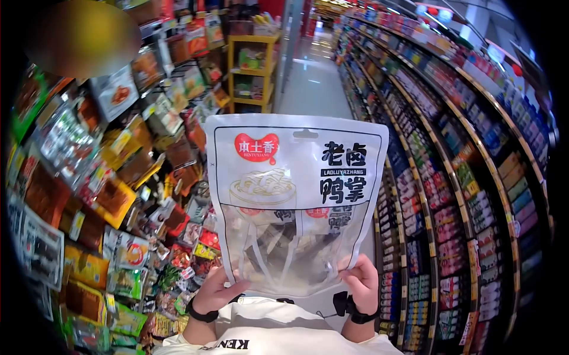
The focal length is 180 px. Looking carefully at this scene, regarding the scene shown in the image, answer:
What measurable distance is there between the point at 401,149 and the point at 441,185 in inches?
24.40

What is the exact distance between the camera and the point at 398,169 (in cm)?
139.0

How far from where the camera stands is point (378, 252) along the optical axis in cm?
135.6

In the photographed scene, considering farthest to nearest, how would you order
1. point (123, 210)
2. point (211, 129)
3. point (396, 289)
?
point (396, 289), point (123, 210), point (211, 129)

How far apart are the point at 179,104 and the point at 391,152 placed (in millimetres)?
1763

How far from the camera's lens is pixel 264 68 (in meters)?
1.245

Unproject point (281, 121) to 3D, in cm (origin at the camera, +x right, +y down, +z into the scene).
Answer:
(-0.2, -4.9, 16.5)

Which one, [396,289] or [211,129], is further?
[396,289]

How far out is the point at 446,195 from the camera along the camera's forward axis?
30.72 inches

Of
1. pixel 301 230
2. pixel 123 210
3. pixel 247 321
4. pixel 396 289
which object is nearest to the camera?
pixel 301 230

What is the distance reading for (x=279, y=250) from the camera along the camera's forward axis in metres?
0.207

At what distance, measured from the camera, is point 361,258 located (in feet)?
0.773

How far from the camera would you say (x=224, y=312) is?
0.356m

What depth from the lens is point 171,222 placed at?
933mm

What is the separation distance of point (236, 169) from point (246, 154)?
1.8cm

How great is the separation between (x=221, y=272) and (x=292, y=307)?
0.300 m

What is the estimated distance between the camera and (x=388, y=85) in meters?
1.626

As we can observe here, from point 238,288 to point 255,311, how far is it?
21.1cm

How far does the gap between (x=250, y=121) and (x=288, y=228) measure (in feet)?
0.402

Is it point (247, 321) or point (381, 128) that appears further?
point (247, 321)

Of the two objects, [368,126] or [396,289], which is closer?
[368,126]

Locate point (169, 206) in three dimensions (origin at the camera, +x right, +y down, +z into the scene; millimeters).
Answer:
(-648, 183, 879)

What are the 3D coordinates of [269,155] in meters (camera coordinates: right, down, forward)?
(-0.013, -0.018, 0.169)
